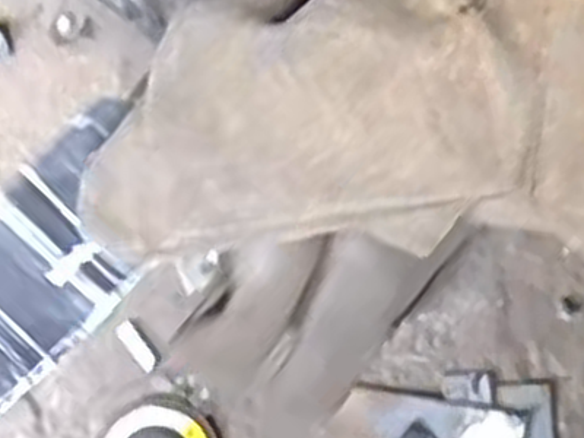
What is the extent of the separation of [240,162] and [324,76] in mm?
27

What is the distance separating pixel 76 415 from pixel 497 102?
23.83 inches

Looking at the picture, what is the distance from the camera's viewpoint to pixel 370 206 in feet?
0.792

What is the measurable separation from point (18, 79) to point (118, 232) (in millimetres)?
622

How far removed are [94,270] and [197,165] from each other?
54 mm

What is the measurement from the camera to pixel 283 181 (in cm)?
24.5

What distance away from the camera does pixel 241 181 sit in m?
0.248

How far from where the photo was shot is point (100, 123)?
0.287m

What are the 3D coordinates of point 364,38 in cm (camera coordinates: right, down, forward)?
(1.5, -3.7, 23.4)

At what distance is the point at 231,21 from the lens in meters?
0.242

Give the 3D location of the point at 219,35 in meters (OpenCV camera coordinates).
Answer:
(-0.015, -0.039, 0.242)

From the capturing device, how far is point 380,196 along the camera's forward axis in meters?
0.240

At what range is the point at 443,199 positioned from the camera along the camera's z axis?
23.8 centimetres

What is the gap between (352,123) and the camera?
0.237m

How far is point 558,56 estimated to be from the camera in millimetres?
224

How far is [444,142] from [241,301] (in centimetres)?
11.2

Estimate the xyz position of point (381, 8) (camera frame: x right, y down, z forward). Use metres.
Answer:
(0.019, -0.044, 0.238)
